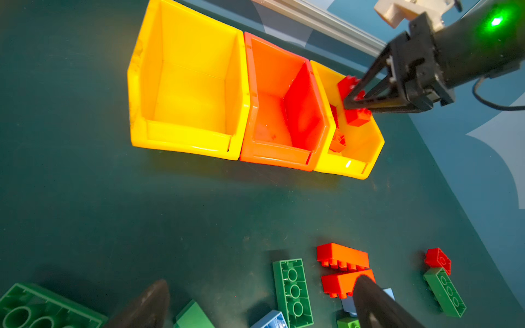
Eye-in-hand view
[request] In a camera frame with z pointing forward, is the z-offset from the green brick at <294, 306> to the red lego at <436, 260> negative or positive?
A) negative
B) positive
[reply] B)
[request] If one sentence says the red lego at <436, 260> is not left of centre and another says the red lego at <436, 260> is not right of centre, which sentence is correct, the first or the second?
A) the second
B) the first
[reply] B)
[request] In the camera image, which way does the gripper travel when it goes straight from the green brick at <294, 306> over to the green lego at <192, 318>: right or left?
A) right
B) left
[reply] B)
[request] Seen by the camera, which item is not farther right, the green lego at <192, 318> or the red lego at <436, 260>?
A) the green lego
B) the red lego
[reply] A)
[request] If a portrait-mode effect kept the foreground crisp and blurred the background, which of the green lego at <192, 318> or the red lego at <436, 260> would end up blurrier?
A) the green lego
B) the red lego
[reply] B)
